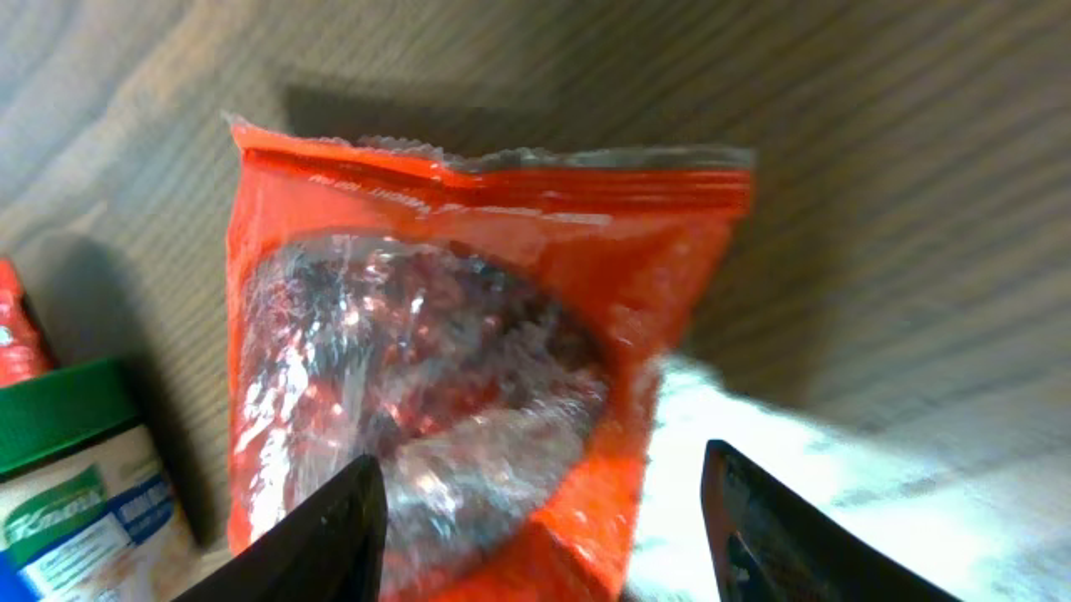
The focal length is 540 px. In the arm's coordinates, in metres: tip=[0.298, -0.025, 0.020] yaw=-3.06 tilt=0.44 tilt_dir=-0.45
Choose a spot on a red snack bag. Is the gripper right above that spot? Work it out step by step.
Red snack bag: pixel (30, 360)
Going straight down, the gripper lands at: (565, 449)
Gap right in the picture ≈ -0.214 m
Gap up in the picture ≈ -0.012 m (as if seen from straight overhead; perspective puts the point's pixel above the landing spot)
Picture right, in the arm's axes = (cos(yaw), sin(yaw)) = (cos(-3.06), sin(-3.06)) = (-0.997, -0.082)
Picture up, in the arm's axes = (-sin(yaw), cos(yaw)) = (0.082, -0.997)
Move = gap right × picture right + gap up × picture up = -0.214 × (-0.997, -0.082) + (-0.012) × (0.082, -0.997) = (0.212, 0.030) m
Target = tip + move = (0.298, -0.025) + (0.212, 0.030) = (0.510, 0.005) m
Distance to move = √(0.212² + 0.030²) = 0.214 m
Lined up (within 0.02 m)? 0.214 ≥ 0.02, so no
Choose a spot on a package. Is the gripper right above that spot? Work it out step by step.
Package: pixel (462, 291)
Going straight down, the gripper lands at: (565, 449)
Gap right in the picture ≈ -0.020 m
Gap up in the picture ≈ 0.033 m
Picture right, in the arm's axes = (cos(yaw), sin(yaw)) = (cos(-3.06), sin(-3.06)) = (-0.997, -0.082)
Picture up, in the arm's axes = (-sin(yaw), cos(yaw)) = (0.082, -0.997)
Move = gap right × picture right + gap up × picture up = -0.020 × (-0.997, -0.082) + 0.033 × (0.082, -0.997) = (0.023, -0.031) m
Target = tip + move = (0.298, -0.025) + (0.023, -0.031) = (0.321, -0.056) m
Distance to move = √(0.023² + (-0.031)²) = 0.039 m
Lined up (within 0.02 m)? 0.039 ≥ 0.02, so no
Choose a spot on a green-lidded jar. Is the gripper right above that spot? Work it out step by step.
Green-lidded jar: pixel (94, 534)
Going straight down, the gripper lands at: (565, 449)
Gap right in the picture ≈ -0.131 m
Gap up in the picture ≈ -0.043 m
Picture right, in the arm's axes = (cos(yaw), sin(yaw)) = (cos(-3.06), sin(-3.06)) = (-0.997, -0.082)
Picture up, in the arm's axes = (-sin(yaw), cos(yaw)) = (0.082, -0.997)
Move = gap right × picture right + gap up × picture up = -0.131 × (-0.997, -0.082) + (-0.043) × (0.082, -0.997) = (0.127, 0.054) m
Target = tip + move = (0.298, -0.025) + (0.127, 0.054) = (0.425, 0.029) m
Distance to move = √(0.127² + 0.054²) = 0.138 m
Lined up (within 0.02 m)? 0.138 ≥ 0.02, so no
